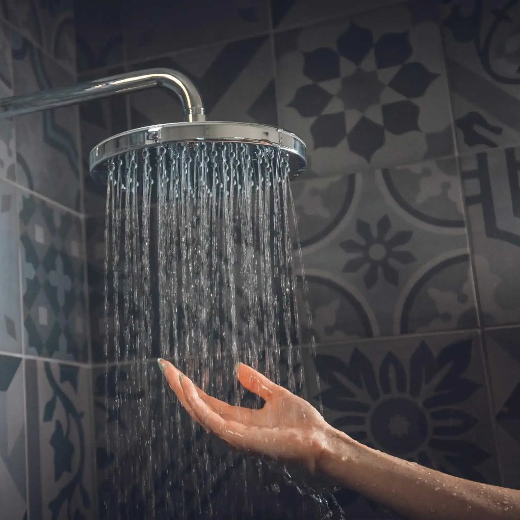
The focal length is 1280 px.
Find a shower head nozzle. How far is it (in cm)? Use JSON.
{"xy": [195, 138], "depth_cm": 110.9}
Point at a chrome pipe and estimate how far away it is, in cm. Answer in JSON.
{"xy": [26, 104], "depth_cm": 127.4}
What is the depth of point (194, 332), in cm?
151.0
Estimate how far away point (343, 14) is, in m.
1.518
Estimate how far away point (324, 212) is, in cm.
148.6
